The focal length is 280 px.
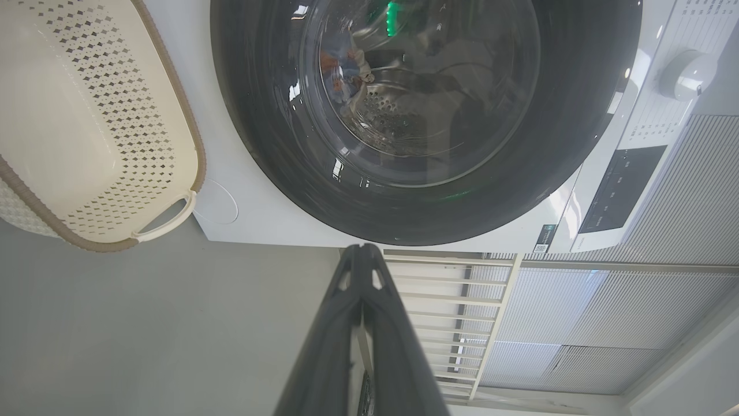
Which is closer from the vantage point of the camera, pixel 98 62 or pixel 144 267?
pixel 98 62

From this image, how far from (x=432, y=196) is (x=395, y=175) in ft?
0.226

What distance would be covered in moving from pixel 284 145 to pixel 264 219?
0.179 metres

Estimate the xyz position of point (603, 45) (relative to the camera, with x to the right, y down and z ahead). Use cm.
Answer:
(22.7, -15.1, 26.0)

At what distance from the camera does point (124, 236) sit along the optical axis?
0.337 metres

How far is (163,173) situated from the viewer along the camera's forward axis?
0.417 metres

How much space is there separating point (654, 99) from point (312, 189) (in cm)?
44.4

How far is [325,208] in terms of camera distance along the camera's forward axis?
1.422 ft

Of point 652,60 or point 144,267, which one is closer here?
point 652,60

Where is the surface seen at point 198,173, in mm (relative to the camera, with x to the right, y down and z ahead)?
(-262, -45, 435)

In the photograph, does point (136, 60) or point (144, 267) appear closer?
point (136, 60)

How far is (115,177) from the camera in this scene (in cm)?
41.5

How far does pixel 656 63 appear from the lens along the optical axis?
0.289m

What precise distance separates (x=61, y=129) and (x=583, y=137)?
658 millimetres

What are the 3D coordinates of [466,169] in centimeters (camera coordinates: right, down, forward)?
(14.3, -4.7, 41.0)

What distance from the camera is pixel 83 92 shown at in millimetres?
369

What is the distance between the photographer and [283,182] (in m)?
0.412

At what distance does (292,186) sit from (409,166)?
0.592 ft

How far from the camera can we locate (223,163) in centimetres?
45.4

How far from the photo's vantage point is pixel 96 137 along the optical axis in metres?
0.398

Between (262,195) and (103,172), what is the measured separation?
234mm
